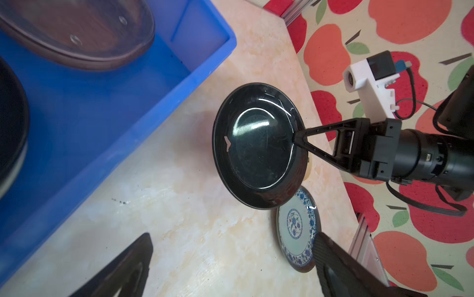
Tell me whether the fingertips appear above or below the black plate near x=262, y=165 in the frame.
below

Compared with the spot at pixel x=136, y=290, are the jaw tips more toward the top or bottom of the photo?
top

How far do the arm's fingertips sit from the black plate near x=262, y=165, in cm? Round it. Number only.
14

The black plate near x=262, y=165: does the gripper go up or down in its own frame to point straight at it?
down

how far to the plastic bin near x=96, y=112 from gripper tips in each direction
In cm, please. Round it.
left: 15, up: 4, forward: 12

